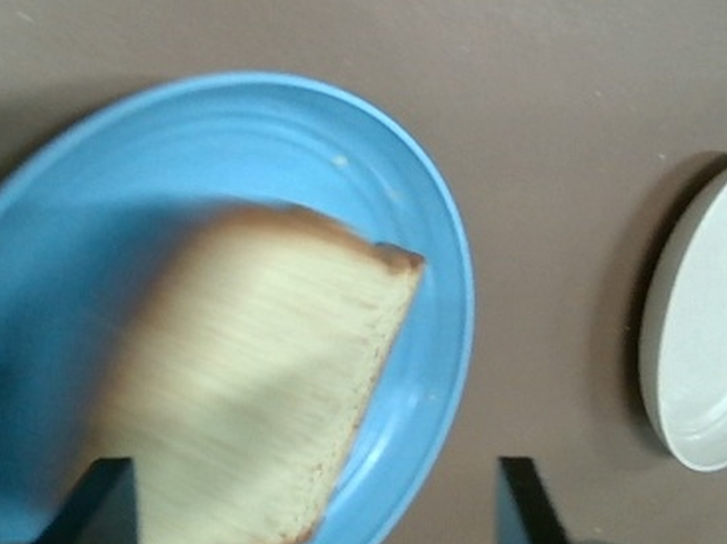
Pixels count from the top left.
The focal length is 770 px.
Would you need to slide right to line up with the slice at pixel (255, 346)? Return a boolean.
false
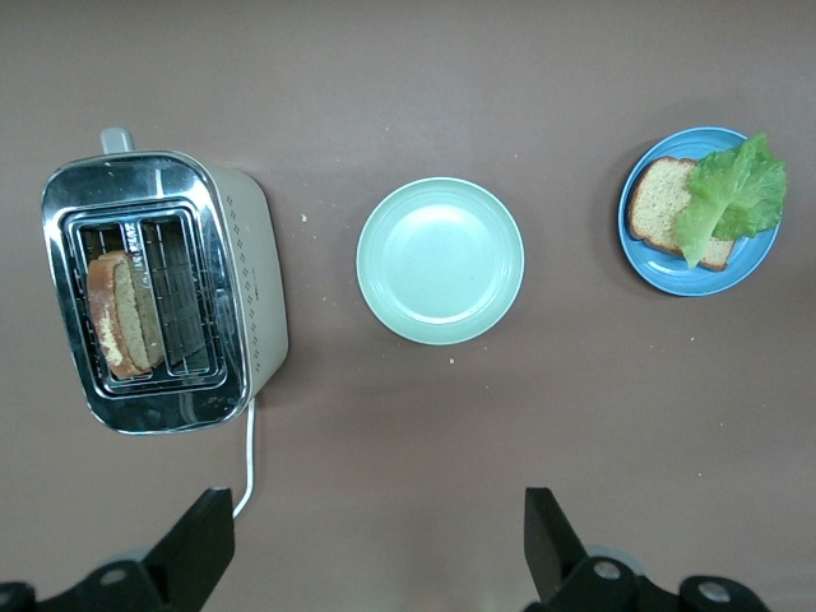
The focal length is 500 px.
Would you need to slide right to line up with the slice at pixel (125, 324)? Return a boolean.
false
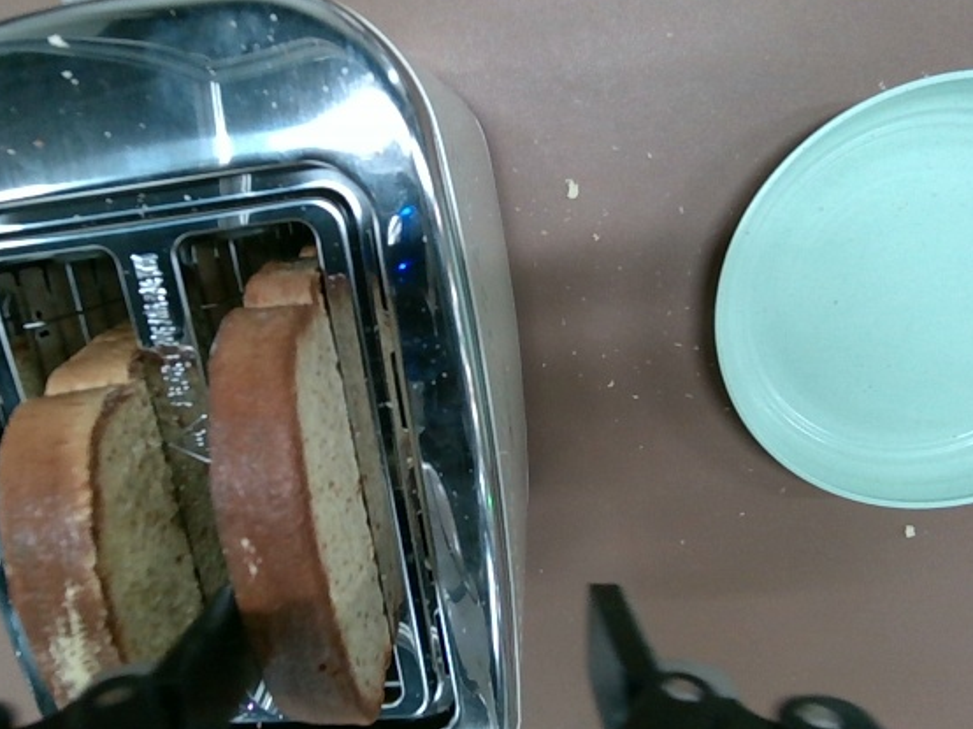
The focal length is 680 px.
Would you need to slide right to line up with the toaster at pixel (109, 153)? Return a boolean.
false
